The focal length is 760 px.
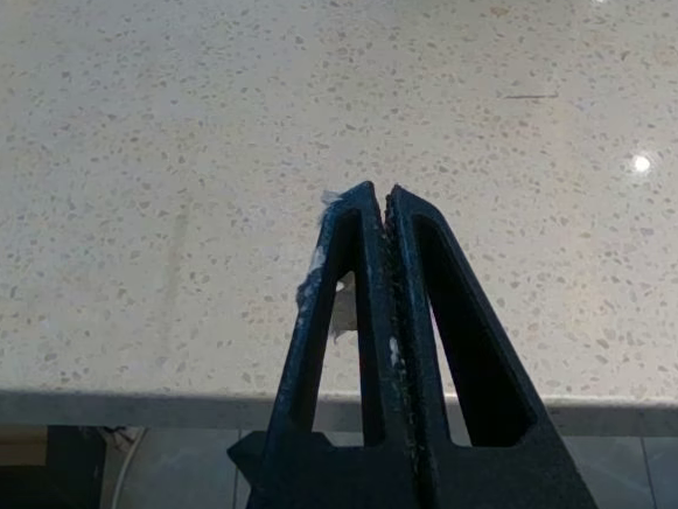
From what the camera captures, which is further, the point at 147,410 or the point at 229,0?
the point at 229,0

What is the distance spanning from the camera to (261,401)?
0.939 ft

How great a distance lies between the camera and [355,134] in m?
0.35

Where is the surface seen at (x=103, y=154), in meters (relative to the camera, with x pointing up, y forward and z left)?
(0.046, 0.337, 0.109)

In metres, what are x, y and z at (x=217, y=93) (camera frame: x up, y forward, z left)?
(0.079, 0.359, 0.060)

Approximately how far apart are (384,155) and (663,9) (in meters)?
0.19

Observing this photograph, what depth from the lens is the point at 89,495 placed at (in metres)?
1.05

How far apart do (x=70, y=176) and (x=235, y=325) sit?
10.8 centimetres

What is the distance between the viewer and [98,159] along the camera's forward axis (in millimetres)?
336

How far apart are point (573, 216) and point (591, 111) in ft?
0.21

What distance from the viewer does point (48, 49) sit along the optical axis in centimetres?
37.1

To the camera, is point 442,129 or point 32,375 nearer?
point 32,375

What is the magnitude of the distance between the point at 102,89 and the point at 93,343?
0.14 m

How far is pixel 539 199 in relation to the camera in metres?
0.33

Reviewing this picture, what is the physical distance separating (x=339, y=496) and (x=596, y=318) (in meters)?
0.24

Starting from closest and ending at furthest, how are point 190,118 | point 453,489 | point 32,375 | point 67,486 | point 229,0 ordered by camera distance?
point 453,489, point 32,375, point 190,118, point 229,0, point 67,486

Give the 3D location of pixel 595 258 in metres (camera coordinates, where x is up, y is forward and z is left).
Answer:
(-0.001, 0.318, -0.107)

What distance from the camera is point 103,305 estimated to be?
29.8 cm

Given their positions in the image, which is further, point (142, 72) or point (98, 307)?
point (142, 72)

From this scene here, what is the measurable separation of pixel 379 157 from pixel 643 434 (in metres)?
0.16

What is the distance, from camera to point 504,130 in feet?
1.16

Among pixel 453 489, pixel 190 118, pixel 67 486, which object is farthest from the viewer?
pixel 67 486

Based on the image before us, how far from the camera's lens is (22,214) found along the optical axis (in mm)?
320
